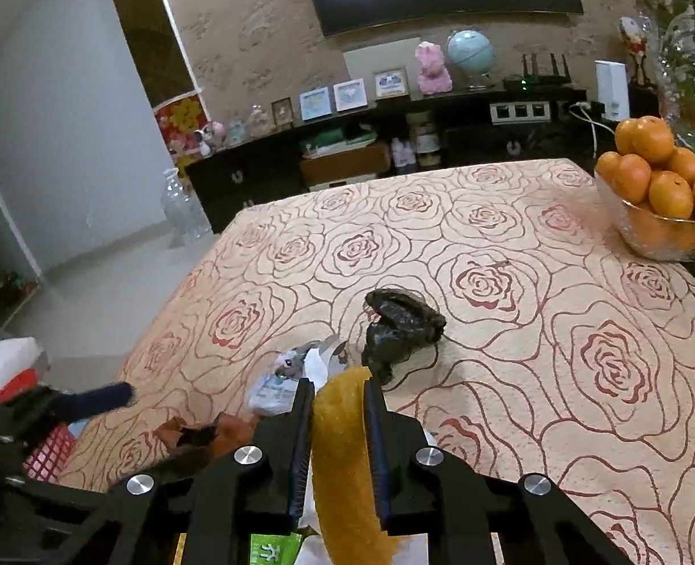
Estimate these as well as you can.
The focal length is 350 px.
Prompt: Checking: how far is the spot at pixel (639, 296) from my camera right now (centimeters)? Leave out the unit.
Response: 24.0

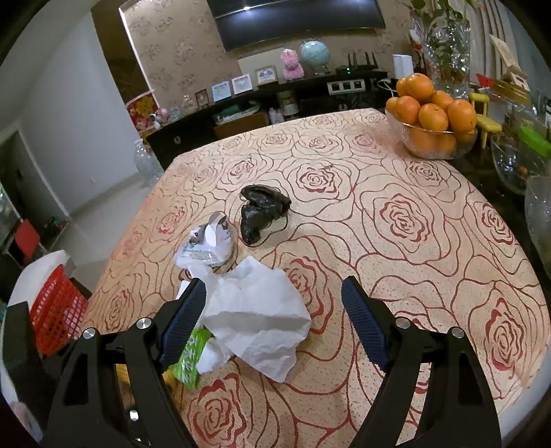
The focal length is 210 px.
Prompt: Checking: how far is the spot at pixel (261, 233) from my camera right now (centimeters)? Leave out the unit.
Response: 26.4

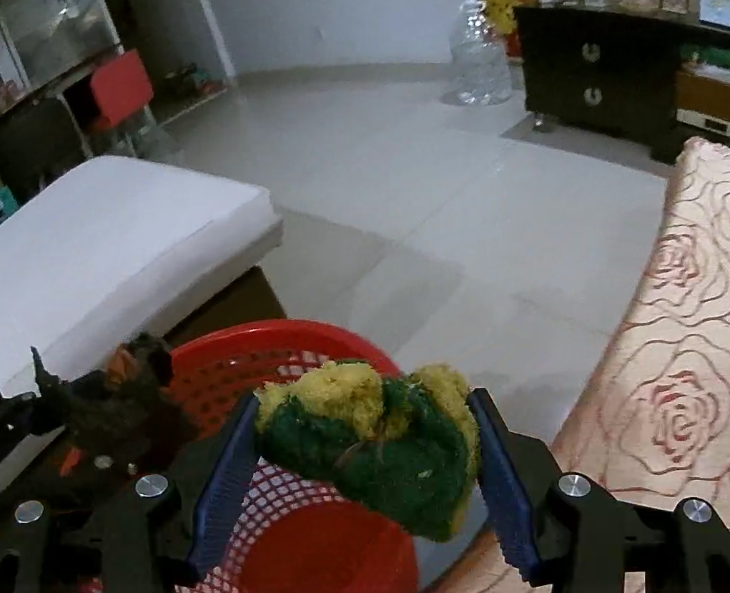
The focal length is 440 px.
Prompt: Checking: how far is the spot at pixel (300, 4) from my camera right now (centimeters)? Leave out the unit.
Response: 226.4

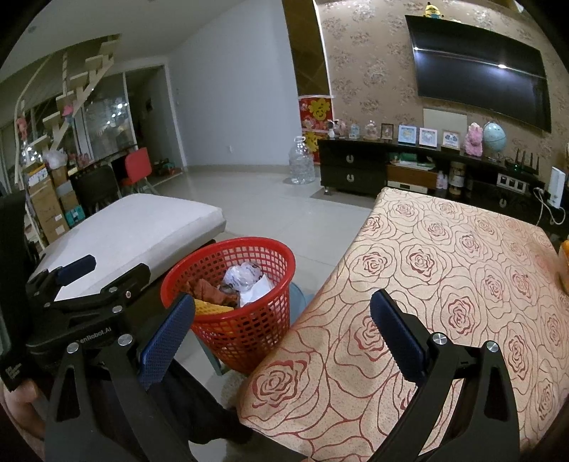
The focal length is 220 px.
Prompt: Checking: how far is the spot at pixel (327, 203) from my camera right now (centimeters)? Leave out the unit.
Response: 157.0

